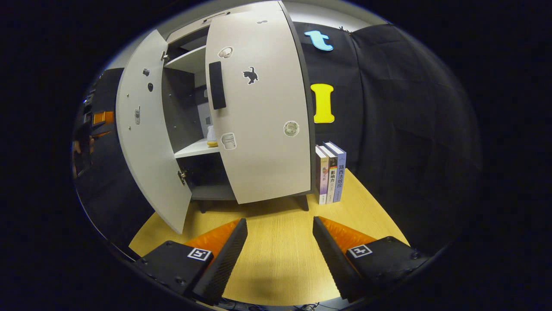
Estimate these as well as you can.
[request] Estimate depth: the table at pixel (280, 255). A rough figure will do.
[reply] 13 in
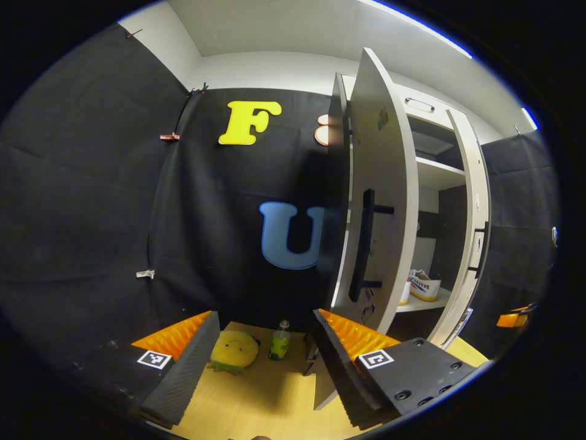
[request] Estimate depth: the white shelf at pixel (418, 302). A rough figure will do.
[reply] 17 in
